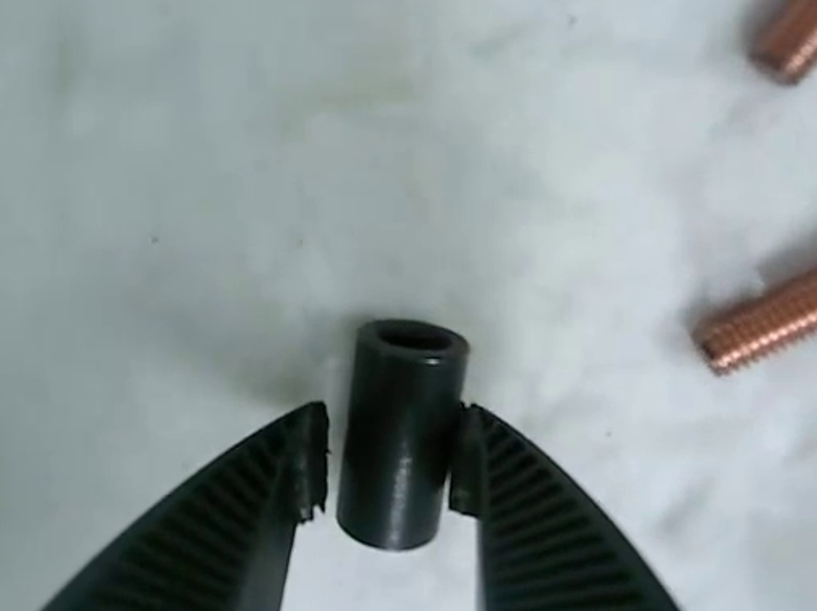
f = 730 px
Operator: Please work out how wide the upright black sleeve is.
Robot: 0.7 inches
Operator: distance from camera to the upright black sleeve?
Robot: 4.6 inches
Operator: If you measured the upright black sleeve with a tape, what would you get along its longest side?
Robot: 1.6 inches
